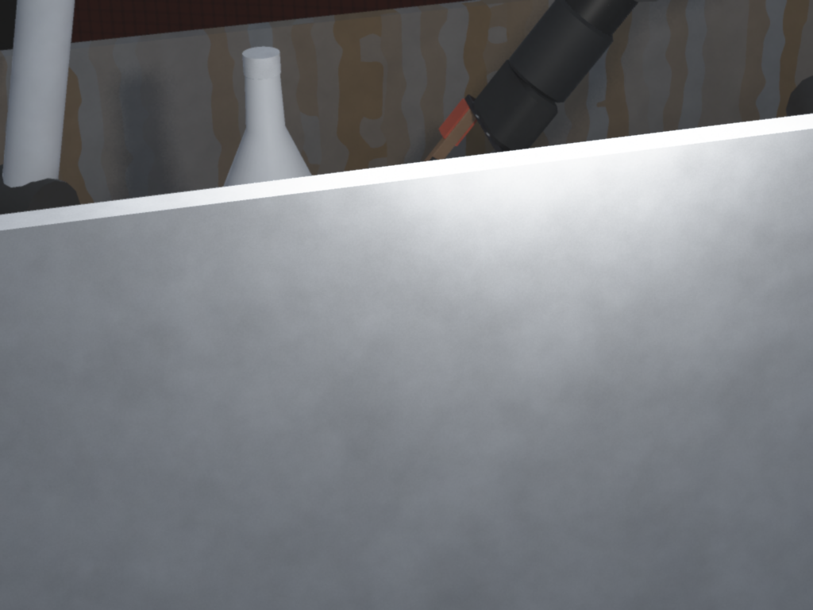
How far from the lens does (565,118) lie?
2.19m

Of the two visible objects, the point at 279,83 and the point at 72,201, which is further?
the point at 72,201

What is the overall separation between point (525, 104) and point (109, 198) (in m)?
0.64

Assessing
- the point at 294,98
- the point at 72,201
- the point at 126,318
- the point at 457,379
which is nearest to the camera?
the point at 126,318

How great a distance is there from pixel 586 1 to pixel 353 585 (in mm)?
658

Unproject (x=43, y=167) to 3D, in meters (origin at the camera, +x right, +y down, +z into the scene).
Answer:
(-0.330, -0.125, 1.776)

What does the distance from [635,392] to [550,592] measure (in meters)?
0.14

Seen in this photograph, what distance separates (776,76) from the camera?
2240 mm

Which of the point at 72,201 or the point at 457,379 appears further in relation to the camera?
the point at 72,201

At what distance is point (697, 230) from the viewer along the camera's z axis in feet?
3.52

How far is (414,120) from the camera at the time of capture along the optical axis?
7.040 ft

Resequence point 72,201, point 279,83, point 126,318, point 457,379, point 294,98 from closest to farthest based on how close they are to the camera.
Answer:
point 126,318 < point 457,379 < point 279,83 < point 72,201 < point 294,98

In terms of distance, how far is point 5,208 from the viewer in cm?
177.6

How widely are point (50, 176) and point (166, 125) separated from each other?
0.31m

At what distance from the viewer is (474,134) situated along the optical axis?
2172 mm

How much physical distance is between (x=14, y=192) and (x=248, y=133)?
29.9 cm

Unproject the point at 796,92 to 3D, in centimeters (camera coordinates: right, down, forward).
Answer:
(33.7, -18.4, 168.9)

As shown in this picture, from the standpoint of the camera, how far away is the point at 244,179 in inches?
62.40

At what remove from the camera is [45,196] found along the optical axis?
5.815 ft

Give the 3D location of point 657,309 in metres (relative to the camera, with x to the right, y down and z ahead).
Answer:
(0.140, 0.002, 1.089)

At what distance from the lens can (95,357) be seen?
1.01 m

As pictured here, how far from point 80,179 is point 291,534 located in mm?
1058

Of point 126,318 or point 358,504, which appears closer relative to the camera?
point 126,318
